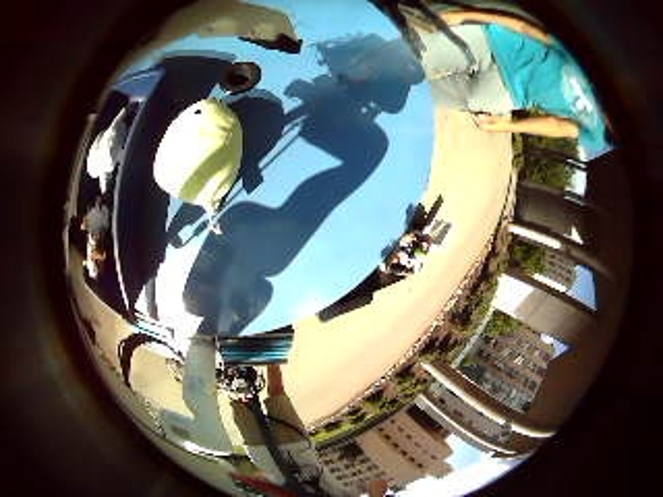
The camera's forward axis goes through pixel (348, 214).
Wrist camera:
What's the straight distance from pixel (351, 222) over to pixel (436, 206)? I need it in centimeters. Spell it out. one hundred ninety-six centimetres
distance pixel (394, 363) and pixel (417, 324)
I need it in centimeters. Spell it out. one hundred fifty-seven centimetres
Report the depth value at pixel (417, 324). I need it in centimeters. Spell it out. three hundred three centimetres
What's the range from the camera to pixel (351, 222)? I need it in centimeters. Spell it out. thirty-six centimetres
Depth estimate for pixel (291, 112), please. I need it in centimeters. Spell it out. twenty-two centimetres
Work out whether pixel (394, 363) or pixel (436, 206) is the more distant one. pixel (394, 363)
